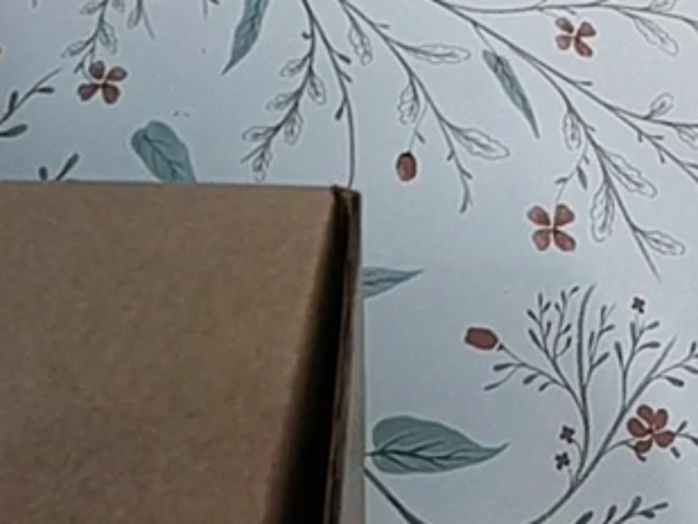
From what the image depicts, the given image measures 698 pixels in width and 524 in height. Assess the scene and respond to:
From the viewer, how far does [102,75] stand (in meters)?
0.213

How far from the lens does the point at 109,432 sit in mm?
69

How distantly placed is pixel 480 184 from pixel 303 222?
0.120m

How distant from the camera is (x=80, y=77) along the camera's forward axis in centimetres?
21.3

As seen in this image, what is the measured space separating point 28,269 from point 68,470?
2.9 centimetres

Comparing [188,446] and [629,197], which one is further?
[629,197]

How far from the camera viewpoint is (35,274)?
0.278ft

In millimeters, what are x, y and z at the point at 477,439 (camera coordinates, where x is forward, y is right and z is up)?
(182, 32, -43)

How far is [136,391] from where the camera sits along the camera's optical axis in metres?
0.073

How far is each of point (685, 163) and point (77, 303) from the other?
0.181 meters

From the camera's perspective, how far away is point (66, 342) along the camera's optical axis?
7.7 centimetres

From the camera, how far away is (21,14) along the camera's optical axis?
0.221 m

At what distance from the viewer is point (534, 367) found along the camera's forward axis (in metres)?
0.188

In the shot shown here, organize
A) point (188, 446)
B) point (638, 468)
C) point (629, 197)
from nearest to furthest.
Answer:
point (188, 446)
point (638, 468)
point (629, 197)

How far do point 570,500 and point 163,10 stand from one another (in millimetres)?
178

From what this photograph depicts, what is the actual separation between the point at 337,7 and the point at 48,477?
7.23 inches

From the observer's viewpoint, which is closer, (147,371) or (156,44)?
(147,371)

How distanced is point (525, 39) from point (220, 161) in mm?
96

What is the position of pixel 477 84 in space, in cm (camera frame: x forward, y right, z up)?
(21.3, 3.7, 5.0)

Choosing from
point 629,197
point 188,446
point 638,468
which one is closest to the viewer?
point 188,446

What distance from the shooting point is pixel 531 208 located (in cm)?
20.1

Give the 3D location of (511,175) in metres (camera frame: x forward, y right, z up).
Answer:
(0.204, 0.044, 0.023)

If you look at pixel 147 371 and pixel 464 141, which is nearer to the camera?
pixel 147 371
